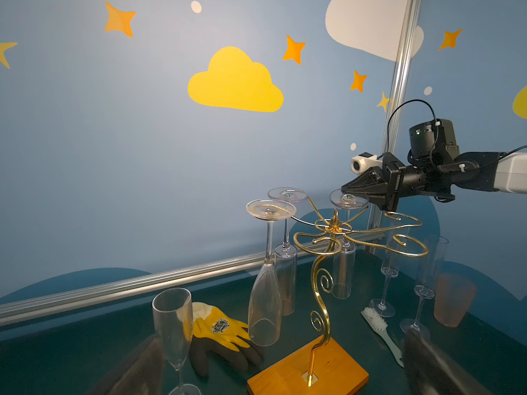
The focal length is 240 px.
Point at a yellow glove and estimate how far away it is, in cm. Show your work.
Location: (219, 328)
Edge pixels: (215, 340), (224, 314)
Apparent size = sqrt((224 - 215)^2 + (340 - 314)^2) = 28 px
Real size: about 6.1 cm
Depth = focal length * real size / apparent size = 240 * 6.1 / 28 = 52.3 cm
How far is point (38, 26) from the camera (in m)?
0.412
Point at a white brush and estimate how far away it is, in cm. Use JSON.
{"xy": [378, 325], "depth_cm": 60.0}
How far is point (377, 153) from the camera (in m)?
0.914
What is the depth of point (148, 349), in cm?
8.2
